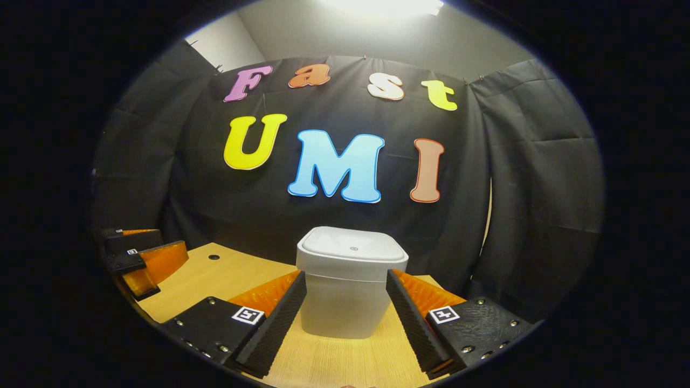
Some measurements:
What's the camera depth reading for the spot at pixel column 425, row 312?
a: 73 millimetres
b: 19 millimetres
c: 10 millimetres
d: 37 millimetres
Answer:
a: 73 millimetres
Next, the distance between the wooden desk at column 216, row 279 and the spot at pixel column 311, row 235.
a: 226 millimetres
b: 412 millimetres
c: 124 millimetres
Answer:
b: 412 millimetres
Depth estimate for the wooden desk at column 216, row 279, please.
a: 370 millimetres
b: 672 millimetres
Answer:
a: 370 millimetres
